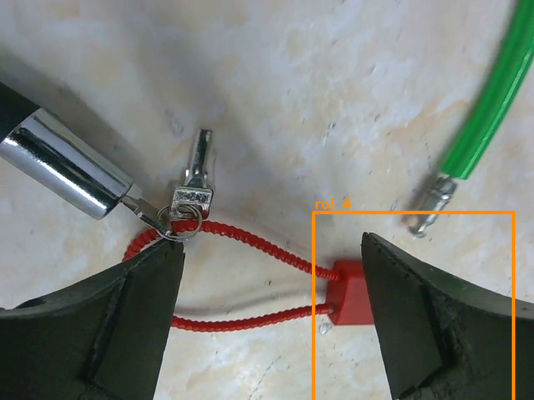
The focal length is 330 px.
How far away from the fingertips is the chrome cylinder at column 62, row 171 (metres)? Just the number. 0.087
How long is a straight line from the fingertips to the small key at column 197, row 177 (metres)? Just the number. 0.045
